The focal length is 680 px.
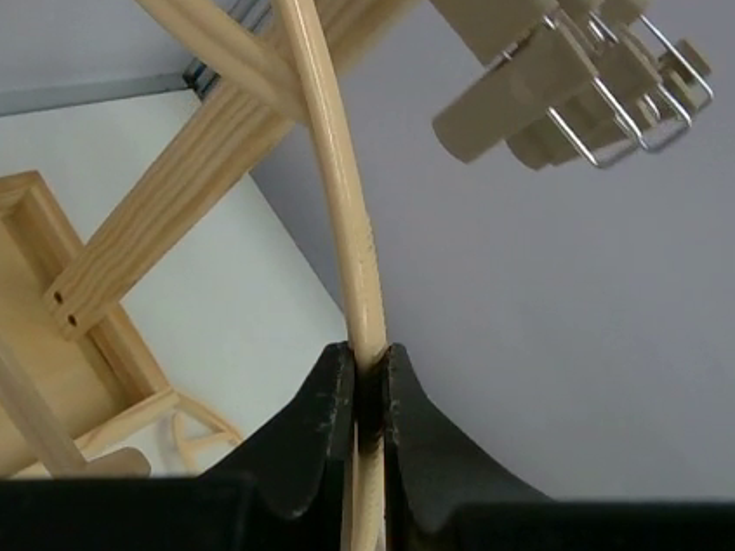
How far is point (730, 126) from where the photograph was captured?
1.961 feet

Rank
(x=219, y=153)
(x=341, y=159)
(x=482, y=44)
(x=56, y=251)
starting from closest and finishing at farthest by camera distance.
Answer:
(x=341, y=159) < (x=482, y=44) < (x=219, y=153) < (x=56, y=251)

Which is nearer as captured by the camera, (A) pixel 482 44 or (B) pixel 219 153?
(A) pixel 482 44

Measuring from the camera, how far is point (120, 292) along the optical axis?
1.735ft

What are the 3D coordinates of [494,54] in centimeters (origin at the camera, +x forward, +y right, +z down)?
(21.3, 4.0, -6.9)

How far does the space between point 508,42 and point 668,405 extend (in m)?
0.603

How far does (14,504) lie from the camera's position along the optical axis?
0.110ft

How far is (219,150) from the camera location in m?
0.413

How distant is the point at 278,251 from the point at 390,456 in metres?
0.737

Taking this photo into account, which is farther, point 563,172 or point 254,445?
point 563,172

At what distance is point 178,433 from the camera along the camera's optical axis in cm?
60.3

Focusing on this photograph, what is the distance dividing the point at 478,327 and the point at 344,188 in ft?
2.248

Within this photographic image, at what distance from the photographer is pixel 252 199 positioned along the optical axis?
82.4 centimetres

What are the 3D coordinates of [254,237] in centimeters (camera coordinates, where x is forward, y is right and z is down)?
(79.7, -13.3, -4.5)

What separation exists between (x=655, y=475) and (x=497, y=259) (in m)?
0.290

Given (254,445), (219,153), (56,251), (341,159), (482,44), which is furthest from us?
(56,251)

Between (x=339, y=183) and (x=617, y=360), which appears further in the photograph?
(x=617, y=360)

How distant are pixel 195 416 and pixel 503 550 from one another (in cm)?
63.0

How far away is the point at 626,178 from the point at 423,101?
0.230 m

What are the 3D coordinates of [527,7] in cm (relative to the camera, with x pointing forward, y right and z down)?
(20.3, 4.8, -8.0)

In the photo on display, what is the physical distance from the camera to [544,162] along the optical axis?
0.247m

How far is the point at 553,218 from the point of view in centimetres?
70.9

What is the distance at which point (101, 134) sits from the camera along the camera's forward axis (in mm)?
716
